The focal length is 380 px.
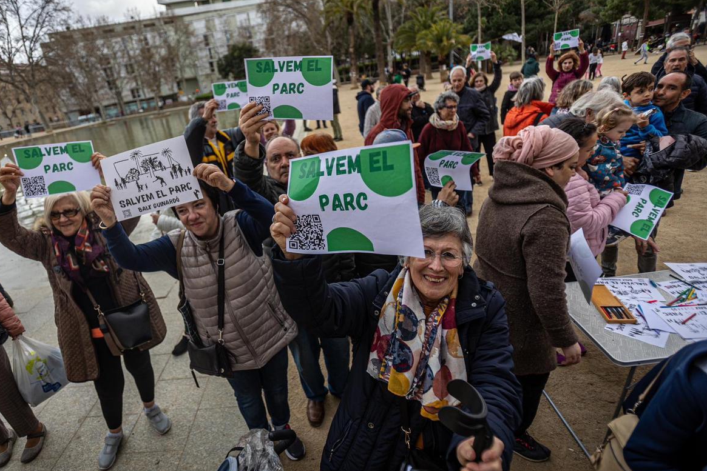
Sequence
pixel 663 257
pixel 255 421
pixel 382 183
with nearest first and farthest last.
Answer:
pixel 382 183 → pixel 255 421 → pixel 663 257

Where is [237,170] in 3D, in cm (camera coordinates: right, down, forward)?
(-74, -41, 242)

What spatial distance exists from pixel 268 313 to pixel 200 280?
0.43m

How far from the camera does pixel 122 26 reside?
6260cm

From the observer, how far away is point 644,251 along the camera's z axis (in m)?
3.15

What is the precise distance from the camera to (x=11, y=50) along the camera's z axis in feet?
113

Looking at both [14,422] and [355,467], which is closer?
[355,467]

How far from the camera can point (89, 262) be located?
2443 mm

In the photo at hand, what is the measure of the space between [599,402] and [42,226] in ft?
13.2

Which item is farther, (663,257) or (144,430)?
(663,257)

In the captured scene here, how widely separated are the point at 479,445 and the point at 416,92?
230 inches

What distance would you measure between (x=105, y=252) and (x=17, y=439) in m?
1.85

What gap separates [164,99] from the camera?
6690cm

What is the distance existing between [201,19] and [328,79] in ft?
288

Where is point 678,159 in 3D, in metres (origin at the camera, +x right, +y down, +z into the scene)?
(2.62, -0.61, 3.03)

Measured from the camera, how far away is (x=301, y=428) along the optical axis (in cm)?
285

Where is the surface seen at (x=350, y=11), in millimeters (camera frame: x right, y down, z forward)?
(-230, -16945, 28617)

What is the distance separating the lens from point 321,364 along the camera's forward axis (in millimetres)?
3544

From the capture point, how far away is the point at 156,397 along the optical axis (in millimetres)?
3265

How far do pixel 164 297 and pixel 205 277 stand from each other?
331 cm

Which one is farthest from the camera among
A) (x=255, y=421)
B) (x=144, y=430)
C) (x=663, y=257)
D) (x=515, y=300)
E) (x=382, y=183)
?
(x=663, y=257)

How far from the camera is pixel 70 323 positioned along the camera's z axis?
8.17 ft

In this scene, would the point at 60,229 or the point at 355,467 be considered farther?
the point at 60,229
